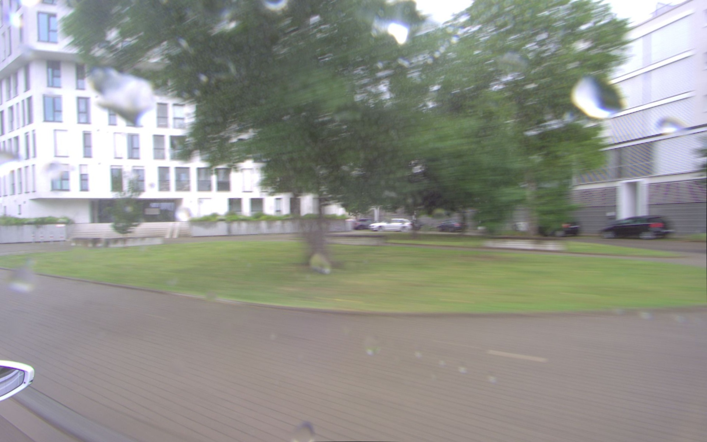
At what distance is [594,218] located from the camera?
3061 cm

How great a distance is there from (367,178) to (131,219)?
15.2 meters

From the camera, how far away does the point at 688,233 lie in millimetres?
24238

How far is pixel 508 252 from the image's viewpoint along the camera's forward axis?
1392cm

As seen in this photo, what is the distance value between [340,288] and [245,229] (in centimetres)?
2886

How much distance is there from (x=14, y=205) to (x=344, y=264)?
1632 inches

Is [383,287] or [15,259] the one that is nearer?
[383,287]

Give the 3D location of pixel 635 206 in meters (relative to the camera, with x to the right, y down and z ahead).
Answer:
(22.28, -1.60, 28.68)

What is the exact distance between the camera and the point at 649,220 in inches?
889

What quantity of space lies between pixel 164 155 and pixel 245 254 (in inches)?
1112

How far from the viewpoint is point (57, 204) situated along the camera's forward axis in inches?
1329

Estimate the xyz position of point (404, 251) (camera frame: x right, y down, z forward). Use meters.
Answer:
(1.92, 0.86, 13.58)

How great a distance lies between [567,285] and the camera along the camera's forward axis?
22.7ft

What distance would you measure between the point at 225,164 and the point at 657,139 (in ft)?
97.0

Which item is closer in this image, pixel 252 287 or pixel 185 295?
pixel 185 295

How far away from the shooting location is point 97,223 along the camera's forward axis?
3190 centimetres

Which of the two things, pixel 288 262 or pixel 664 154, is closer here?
pixel 288 262

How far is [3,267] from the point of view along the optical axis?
11.7m

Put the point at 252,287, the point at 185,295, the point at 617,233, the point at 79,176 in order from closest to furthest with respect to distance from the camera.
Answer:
the point at 185,295 → the point at 252,287 → the point at 617,233 → the point at 79,176

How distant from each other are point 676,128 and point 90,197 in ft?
162

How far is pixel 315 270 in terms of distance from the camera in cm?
953

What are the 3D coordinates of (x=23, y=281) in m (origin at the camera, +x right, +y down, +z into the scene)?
(-8.17, 1.28, 8.95)

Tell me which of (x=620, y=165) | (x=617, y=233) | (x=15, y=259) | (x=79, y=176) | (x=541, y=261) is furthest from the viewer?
(x=79, y=176)
